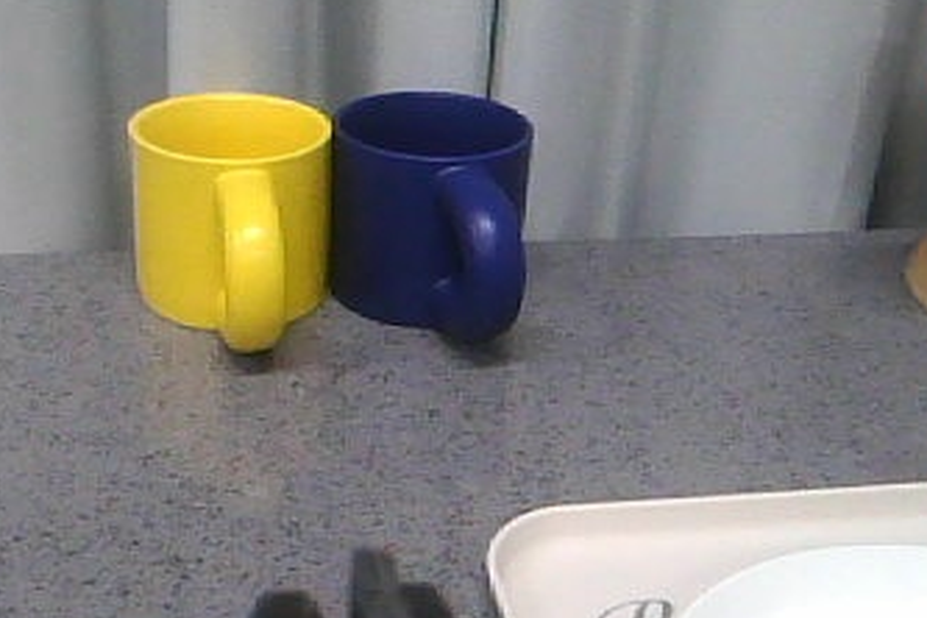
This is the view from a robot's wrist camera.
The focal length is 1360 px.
To grasp the yellow mug at <232, 165>, the gripper must open about 8.4 centimeters.
The scene depth at the yellow mug at <232, 165> is 56.1 centimeters.
The range from the camera to the blue mug at <430, 162> is 56.7 centimeters.
The real-world distance between the blue mug at <430, 162> and the yellow mug at <232, 165> is approximately 8.2 centimeters.
